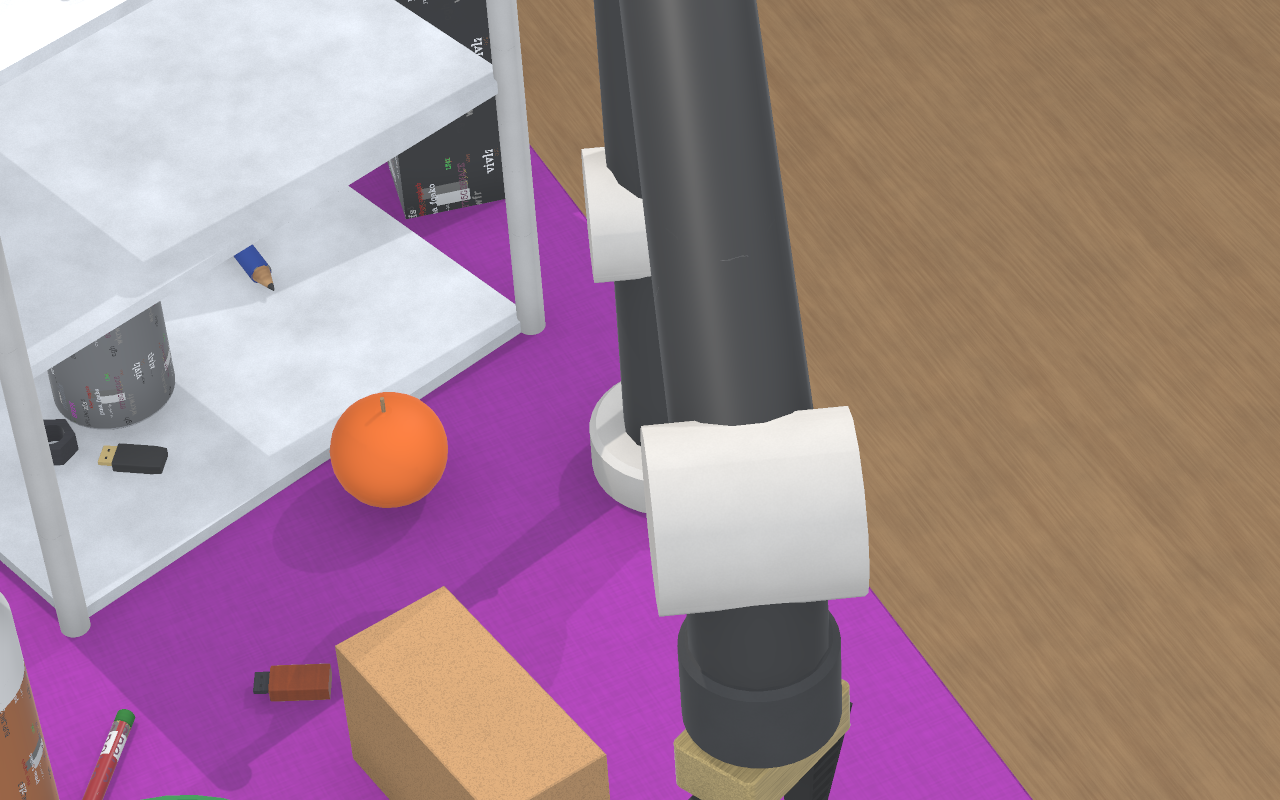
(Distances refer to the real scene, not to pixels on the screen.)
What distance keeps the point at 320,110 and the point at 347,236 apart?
21.7 cm

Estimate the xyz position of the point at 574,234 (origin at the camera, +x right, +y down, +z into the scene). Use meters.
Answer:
(-0.042, -0.105, 2.209)

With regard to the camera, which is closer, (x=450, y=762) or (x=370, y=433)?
(x=450, y=762)

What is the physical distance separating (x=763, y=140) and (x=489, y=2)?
0.595 metres

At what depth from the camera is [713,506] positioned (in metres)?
1.304

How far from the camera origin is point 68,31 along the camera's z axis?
5.747 feet

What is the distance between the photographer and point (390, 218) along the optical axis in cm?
221.5

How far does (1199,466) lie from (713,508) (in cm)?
192.6

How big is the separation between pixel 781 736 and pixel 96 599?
70.9 cm

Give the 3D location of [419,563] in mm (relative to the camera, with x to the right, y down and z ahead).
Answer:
(-127, 94, 2009)

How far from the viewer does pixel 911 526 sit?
3132 mm

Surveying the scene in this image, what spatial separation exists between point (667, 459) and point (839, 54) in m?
2.348

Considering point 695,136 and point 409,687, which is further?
point 409,687

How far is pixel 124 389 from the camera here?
2064mm

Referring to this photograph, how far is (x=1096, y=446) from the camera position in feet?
10.478

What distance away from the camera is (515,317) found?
2.143m

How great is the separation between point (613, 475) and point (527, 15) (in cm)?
173.8

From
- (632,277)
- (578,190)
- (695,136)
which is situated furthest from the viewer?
(578,190)

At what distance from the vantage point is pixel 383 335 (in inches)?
84.13

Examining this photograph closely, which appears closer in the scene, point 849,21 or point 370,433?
point 370,433

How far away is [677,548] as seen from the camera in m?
1.305

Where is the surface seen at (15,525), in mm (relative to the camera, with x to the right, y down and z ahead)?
(-365, 73, 2035)

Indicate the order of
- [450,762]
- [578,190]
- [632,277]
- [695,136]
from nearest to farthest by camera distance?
1. [695,136]
2. [450,762]
3. [632,277]
4. [578,190]
